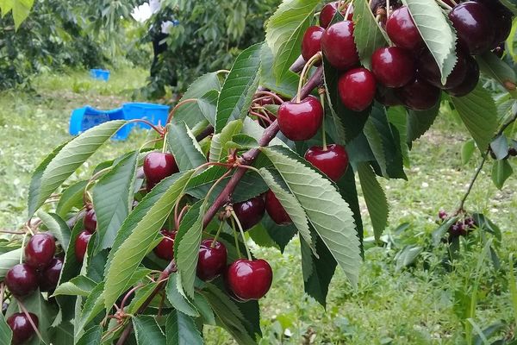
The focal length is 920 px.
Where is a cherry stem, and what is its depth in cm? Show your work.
Location: (242, 235)
Opposite edges: (233, 210), (251, 260)
Size in the image = sqrt((251 - 233)^2 + (260 - 210)^2) = 53 px
Real size: about 3.1 cm
Depth = focal length * real size / size in the image = 920 * 3.1 / 53 = 53.8 cm
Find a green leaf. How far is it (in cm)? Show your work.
Location: (321, 207)
Opposite edges: (280, 147), (358, 278)
Size in the image = sqrt((358 - 280)^2 + (278 - 147)^2) = 152 px
Real size: about 8.0 cm
Depth = focal length * real size / size in the image = 920 * 8.0 / 152 = 48.4 cm
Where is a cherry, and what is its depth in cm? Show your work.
Location: (340, 46)
Opposite edges: (336, 22), (344, 70)
Size in the image = sqrt((344 - 336)^2 + (70 - 22)^2) = 49 px
Real size: about 2.6 cm
Depth = focal length * real size / size in the image = 920 * 2.6 / 49 = 48.8 cm
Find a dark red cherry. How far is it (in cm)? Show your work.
Location: (435, 74)
Opposite edges: (418, 68), (466, 73)
Size in the image = sqrt((466 - 418)^2 + (73 - 68)^2) = 48 px
Real size: about 2.6 cm
Depth = focal length * real size / size in the image = 920 * 2.6 / 48 = 49.8 cm
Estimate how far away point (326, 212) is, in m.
0.483
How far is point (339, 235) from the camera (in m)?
0.481
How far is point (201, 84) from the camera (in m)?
0.688
